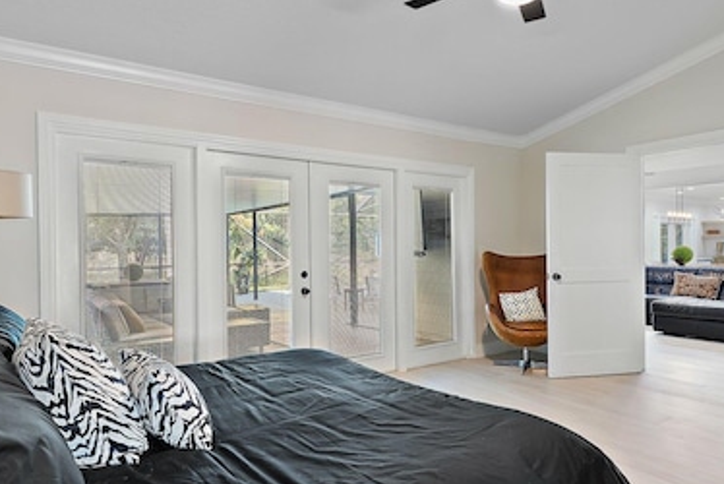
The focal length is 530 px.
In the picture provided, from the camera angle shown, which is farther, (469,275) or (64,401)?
(469,275)

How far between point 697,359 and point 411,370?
2997mm

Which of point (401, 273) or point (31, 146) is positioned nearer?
point (31, 146)

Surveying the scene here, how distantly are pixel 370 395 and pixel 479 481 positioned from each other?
2.46 ft

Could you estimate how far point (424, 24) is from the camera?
353cm

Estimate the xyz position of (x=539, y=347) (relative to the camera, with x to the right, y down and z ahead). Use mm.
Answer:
(1829, 1088, 5256)

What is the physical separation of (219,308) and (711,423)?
349 centimetres

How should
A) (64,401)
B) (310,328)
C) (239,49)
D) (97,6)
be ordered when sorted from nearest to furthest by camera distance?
(64,401)
(97,6)
(239,49)
(310,328)

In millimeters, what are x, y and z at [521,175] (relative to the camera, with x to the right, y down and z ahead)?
(1852, -759, 5942)

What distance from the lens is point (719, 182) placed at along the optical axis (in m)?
8.28

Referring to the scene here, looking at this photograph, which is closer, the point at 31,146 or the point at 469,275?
the point at 31,146

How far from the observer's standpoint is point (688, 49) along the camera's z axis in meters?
4.23

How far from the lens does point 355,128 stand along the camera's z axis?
4683 mm

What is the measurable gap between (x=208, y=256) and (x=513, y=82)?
289 centimetres

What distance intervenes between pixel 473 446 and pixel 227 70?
3.16 metres

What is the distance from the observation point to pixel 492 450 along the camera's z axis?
1478mm

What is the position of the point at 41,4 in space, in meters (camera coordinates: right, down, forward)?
(-1.66, -1.24, 2.95)

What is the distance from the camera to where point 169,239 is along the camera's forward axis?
3.79 meters

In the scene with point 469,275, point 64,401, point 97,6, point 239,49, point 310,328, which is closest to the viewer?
point 64,401

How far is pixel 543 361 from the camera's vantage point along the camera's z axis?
527 centimetres

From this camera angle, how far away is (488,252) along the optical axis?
539 centimetres

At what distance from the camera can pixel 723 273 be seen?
704 cm

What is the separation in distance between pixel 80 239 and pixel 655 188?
930 cm
